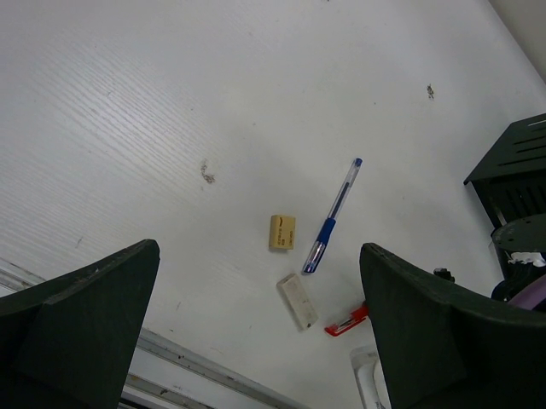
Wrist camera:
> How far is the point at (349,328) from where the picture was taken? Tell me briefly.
Depth: 35.6 cm.
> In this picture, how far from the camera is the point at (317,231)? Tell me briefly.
About 35.4 cm from the camera.
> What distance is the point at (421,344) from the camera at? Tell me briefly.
It's roughly 8.8 cm from the lens.
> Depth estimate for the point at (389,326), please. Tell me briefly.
Roughly 11.2 cm from the viewpoint.
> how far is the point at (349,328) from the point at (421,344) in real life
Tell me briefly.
My estimate is 28.7 cm.
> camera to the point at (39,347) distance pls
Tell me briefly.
7.4 cm, roughly.
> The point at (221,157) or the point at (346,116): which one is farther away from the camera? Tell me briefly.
It would be the point at (346,116).
